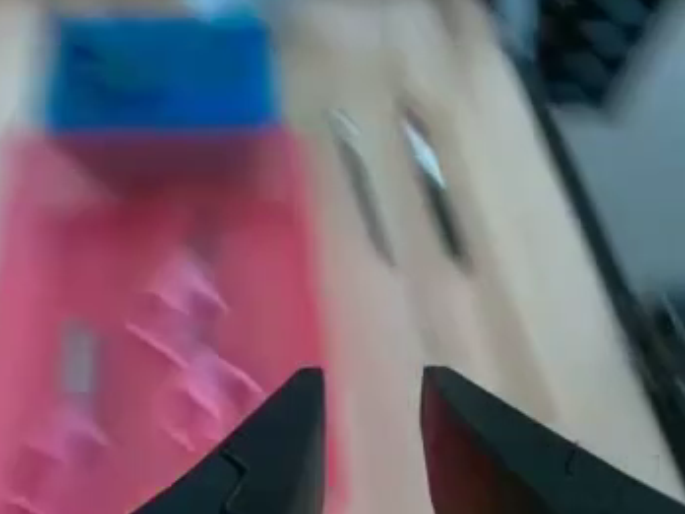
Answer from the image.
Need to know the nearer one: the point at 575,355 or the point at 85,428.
the point at 85,428
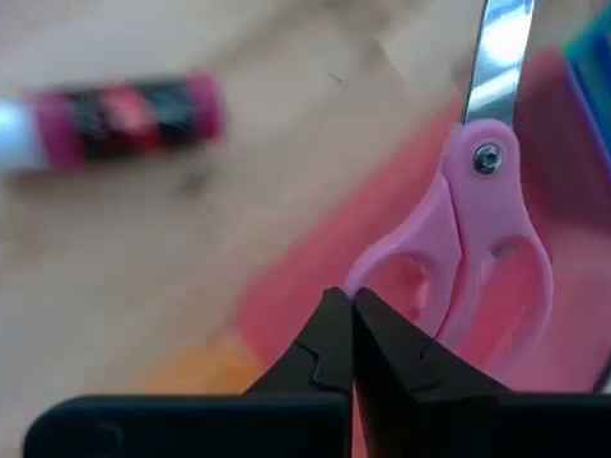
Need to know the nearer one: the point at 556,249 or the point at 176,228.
the point at 176,228
